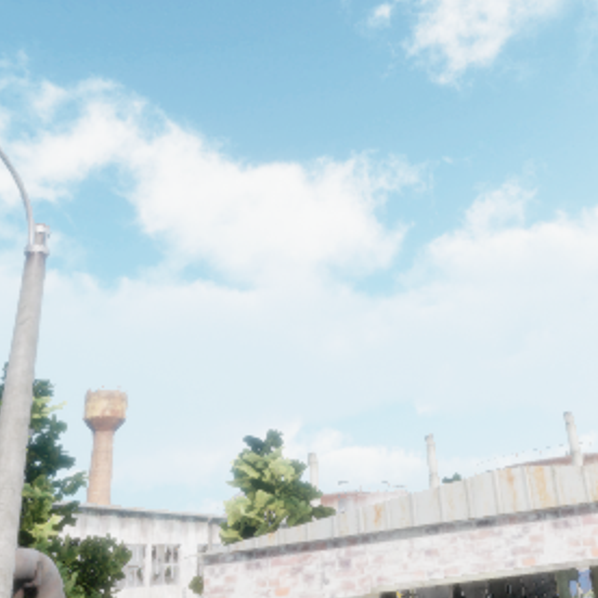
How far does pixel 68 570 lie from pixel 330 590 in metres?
6.36

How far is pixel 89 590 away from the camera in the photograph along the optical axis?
53.2ft

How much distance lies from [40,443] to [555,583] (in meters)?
49.8

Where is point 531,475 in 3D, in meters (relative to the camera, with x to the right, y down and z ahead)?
(4.38, 3.28, 12.41)

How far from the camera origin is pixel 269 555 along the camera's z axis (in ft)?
46.7

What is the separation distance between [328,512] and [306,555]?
14452mm

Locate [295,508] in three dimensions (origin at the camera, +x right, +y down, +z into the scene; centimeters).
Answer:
(23, 804, 2781)

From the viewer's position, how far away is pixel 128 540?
157 feet

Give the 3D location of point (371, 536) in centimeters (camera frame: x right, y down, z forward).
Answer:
(154, 453, 1353)

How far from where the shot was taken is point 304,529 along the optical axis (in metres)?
13.9

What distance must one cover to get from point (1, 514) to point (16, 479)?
15.2 inches

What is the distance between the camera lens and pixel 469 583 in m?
23.0

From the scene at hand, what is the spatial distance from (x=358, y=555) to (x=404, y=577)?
97cm

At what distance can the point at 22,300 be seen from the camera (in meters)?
9.63

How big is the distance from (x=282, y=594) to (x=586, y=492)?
606cm

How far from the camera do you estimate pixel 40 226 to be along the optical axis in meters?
10.0

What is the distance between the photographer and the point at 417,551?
1310 cm

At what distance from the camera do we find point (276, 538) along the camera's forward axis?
14.0 m
